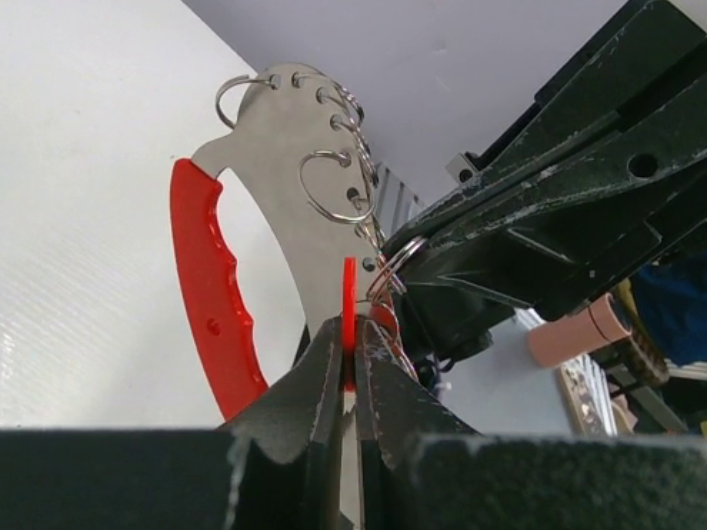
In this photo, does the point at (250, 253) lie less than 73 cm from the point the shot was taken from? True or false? True.
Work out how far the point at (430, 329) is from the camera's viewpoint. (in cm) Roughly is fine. Roughly 48 cm.
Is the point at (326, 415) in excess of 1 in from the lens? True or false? True.
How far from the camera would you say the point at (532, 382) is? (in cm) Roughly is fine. I'd estimate 79 cm.
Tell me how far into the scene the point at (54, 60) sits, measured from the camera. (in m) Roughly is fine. It's roughly 0.45 m from the lens.
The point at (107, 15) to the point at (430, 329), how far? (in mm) Somewhere around 413 mm.
